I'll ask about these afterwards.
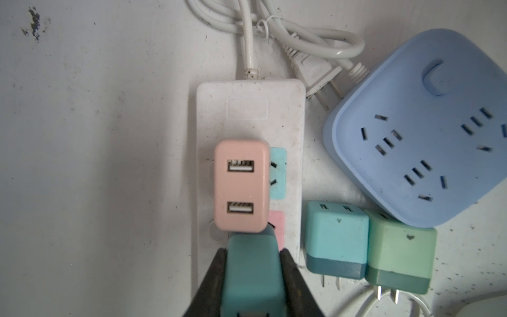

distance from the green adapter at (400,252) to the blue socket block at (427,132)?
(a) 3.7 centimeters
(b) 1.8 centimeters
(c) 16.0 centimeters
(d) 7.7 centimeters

d

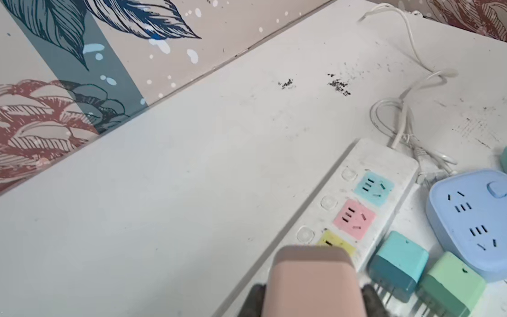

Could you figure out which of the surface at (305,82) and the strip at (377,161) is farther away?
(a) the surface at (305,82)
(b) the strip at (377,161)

a

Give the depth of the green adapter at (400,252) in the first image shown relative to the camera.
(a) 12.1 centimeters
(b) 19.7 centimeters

a

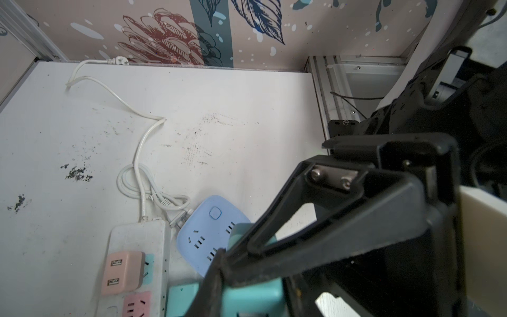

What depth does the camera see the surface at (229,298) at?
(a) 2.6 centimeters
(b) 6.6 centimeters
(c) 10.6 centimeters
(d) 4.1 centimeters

b

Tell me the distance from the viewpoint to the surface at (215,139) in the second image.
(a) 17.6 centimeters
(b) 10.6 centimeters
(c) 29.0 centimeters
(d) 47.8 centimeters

d

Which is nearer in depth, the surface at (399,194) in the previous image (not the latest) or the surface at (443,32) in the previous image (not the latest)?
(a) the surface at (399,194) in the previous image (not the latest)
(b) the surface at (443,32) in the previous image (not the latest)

a

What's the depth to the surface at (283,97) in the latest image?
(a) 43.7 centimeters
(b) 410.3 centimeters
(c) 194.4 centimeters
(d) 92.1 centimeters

a

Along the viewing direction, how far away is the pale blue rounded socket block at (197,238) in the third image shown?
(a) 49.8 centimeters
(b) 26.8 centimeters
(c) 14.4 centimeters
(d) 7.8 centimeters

b

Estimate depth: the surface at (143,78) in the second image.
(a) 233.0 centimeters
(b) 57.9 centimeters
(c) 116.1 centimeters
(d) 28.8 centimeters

b

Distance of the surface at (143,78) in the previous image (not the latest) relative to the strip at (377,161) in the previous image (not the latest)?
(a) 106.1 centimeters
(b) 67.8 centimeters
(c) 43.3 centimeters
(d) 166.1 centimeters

c

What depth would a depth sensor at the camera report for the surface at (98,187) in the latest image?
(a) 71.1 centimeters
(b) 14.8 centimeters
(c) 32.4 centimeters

c

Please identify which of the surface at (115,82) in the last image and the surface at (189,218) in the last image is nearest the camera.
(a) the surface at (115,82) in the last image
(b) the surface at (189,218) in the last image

b

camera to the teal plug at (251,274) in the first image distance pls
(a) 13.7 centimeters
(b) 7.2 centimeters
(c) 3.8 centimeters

b

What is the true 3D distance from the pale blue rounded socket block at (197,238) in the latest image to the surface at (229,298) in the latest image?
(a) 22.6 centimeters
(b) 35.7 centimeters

a

